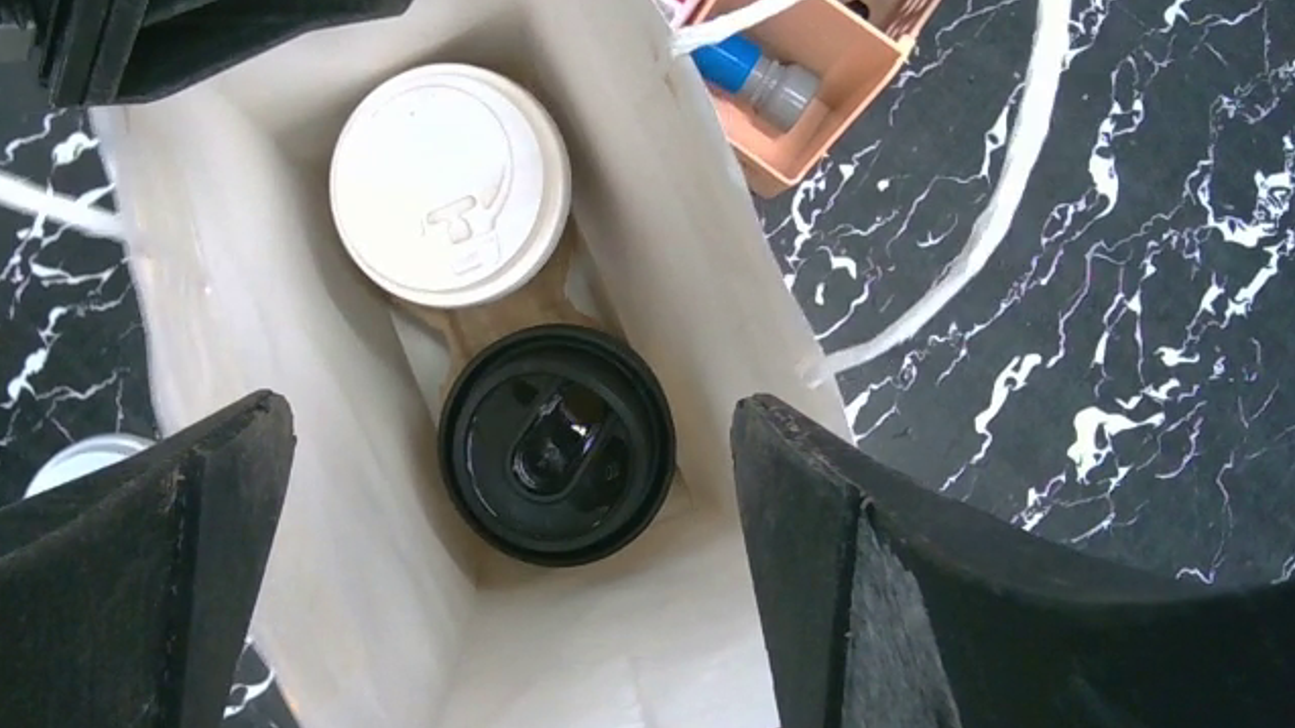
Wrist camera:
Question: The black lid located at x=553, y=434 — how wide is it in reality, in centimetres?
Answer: 8.5 centimetres

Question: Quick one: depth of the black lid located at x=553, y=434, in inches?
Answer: 12.3 inches

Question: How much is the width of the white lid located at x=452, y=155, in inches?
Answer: 3.4 inches

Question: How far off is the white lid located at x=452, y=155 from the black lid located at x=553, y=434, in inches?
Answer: 4.1 inches

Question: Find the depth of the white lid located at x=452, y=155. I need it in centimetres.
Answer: 31.4 centimetres

